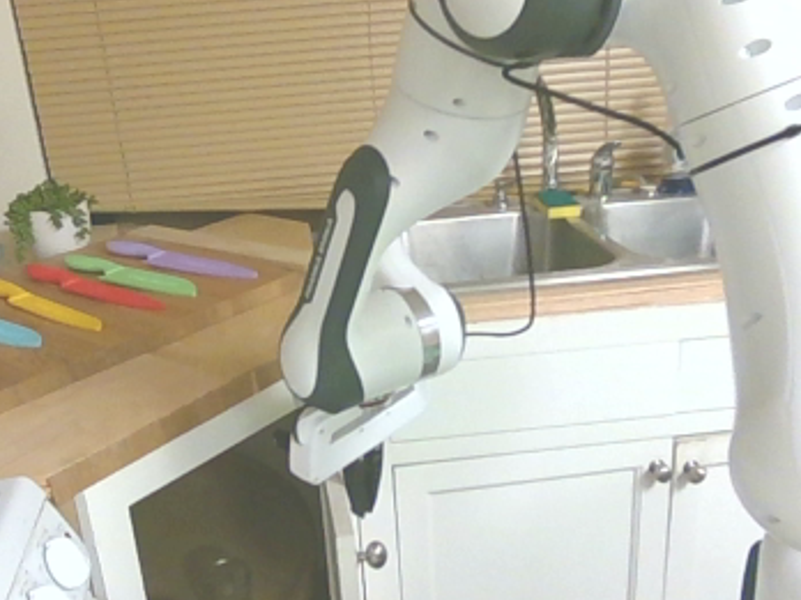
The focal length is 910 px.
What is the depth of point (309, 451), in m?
0.933
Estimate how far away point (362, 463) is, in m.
1.017
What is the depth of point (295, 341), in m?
0.813
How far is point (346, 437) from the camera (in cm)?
97.0
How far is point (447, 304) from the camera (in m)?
0.852
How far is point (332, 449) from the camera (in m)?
0.959
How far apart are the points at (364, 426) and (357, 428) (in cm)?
1.1
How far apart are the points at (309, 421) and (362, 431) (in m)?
0.080
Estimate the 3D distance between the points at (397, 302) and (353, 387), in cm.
9.8
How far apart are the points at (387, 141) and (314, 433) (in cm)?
34.1
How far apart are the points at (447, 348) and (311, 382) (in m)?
0.136
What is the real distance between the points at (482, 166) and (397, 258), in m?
0.190
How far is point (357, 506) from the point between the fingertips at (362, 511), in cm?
1.7
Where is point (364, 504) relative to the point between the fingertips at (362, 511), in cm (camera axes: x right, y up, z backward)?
0.2, 1.2, 2.2
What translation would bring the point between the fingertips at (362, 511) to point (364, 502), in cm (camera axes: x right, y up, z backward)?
0.2, 1.5, 2.4
